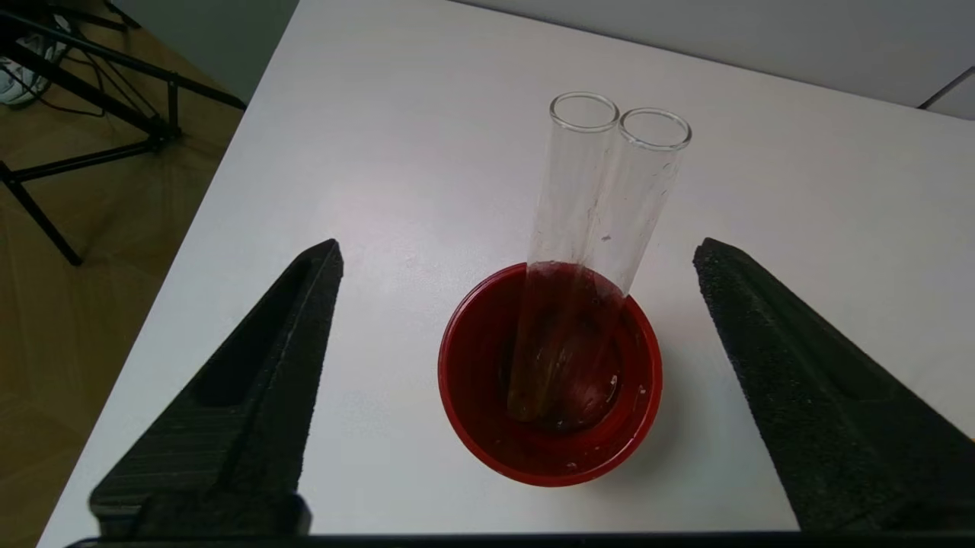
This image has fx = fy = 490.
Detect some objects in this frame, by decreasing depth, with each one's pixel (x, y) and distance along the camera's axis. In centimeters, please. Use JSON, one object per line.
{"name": "black metal stand", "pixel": [160, 132], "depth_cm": 129.7}
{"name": "red cup", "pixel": [477, 347], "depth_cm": 21.1}

